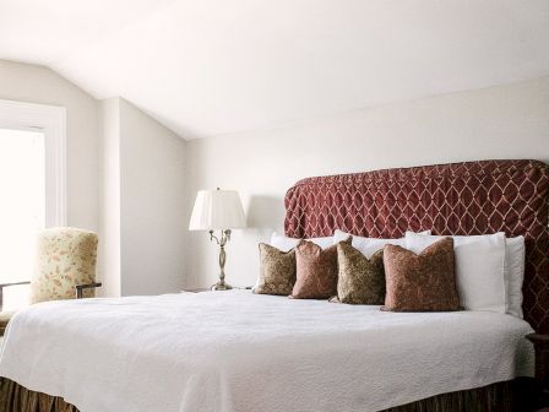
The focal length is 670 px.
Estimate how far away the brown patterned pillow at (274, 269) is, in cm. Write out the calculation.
Edge pixels: (271, 245), (271, 295)
Physical span ≈ 32.5 cm
Apparent span = 295 - 245 = 50 px
Distance from the camera = focal length · physical span / apparent span = 670 · 32.5 / 50 = 435.5 cm
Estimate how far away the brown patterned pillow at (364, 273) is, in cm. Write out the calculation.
Edge pixels: (347, 241), (347, 303)
Physical span ≈ 35.1 cm
Apparent span = 303 - 241 = 62 px
Distance from the camera = focal length · physical span / apparent span = 670 · 35.1 / 62 = 379.3 cm
